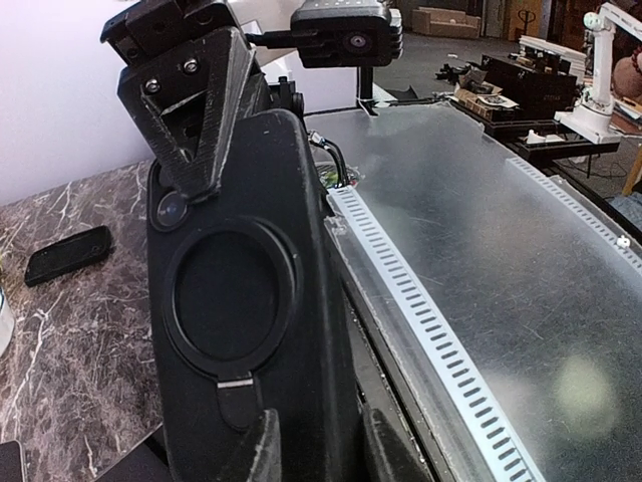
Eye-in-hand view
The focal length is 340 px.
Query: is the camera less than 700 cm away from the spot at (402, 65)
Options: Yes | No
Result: Yes
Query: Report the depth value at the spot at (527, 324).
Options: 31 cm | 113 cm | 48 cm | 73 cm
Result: 31 cm
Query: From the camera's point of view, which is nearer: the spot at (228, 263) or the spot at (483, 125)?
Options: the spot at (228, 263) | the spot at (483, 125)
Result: the spot at (228, 263)
